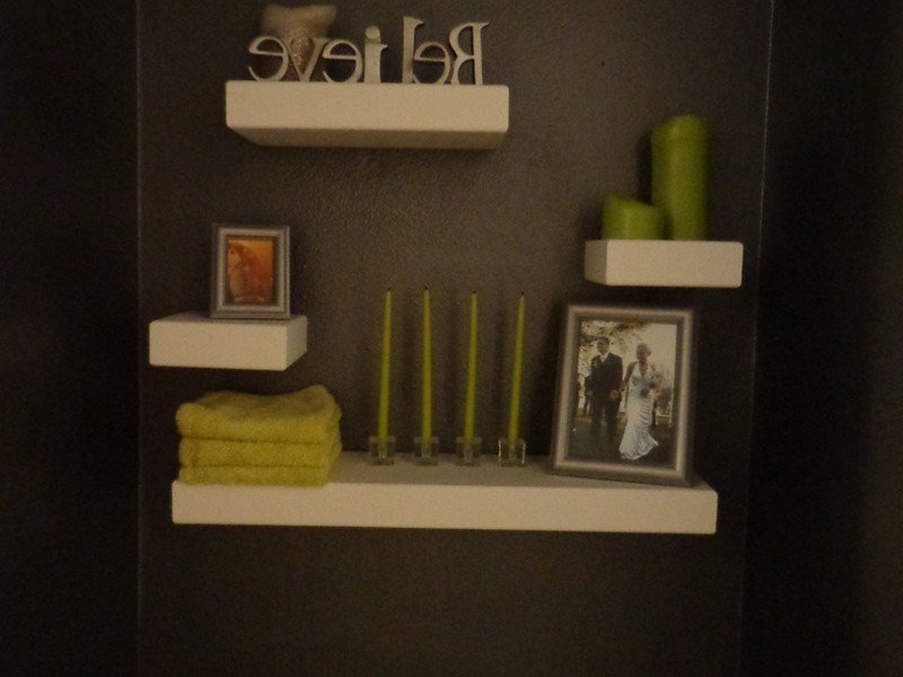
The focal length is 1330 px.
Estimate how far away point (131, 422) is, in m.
1.872
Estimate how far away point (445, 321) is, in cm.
189.7
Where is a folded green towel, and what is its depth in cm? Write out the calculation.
Position in the image: (261, 416)
Edges: (176, 418), (341, 414)
Size in the image = √((341 − 176)² + (418 − 414)²) = 165 px
Physical size ≈ 21.3 cm
Depth = focal length × physical size / size in the image = 1330 × 21.3 / 165 = 171.7 cm
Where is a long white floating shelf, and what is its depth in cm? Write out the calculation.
Position in the image: (453, 501)
Edges: (173, 497), (715, 506)
Size in the image = √((715 − 173)² + (506 − 497)²) = 542 px
Physical size ≈ 70.4 cm
Depth = focal length × physical size / size in the image = 1330 × 70.4 / 542 = 172.8 cm
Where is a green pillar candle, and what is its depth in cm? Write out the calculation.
Position in the image: (682, 176)
Edges: (678, 115), (685, 239)
Size in the image = √((685 − 678)² + (239 − 115)²) = 124 px
Physical size ≈ 16.4 cm
Depth = focal length × physical size / size in the image = 1330 × 16.4 / 124 = 175.9 cm
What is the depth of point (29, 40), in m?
1.513
